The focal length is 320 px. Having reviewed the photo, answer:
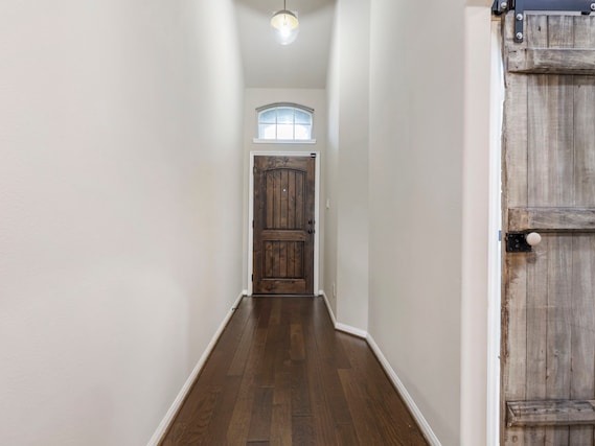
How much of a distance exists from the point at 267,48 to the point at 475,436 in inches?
182

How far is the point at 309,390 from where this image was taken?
2.19m

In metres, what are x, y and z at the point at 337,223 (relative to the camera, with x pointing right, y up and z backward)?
(0.43, 0.00, -3.48)

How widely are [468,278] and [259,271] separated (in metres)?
3.71

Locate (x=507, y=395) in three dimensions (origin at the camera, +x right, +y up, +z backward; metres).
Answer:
(0.91, -0.75, -1.38)

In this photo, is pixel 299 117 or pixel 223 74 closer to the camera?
pixel 223 74

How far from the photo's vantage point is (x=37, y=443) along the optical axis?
0.88m

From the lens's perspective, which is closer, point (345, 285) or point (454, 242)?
point (454, 242)

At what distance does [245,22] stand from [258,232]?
9.20 feet

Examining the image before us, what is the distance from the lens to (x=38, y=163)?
89cm

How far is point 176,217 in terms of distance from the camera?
1.98 metres

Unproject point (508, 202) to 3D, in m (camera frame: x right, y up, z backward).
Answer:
(0.92, 0.09, -1.40)

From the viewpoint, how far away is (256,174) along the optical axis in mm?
4845

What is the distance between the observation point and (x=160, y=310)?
1731 mm

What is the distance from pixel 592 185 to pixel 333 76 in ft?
10.2

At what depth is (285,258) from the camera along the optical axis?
4.86 meters

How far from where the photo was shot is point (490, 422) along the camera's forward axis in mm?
1406

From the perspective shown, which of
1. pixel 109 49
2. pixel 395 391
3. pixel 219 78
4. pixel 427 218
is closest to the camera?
pixel 109 49

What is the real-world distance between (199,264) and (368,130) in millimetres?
2014

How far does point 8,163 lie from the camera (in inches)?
31.6

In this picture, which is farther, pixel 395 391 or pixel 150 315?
pixel 395 391

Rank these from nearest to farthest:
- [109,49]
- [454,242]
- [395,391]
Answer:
[109,49] → [454,242] → [395,391]

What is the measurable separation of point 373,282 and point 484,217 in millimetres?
1636
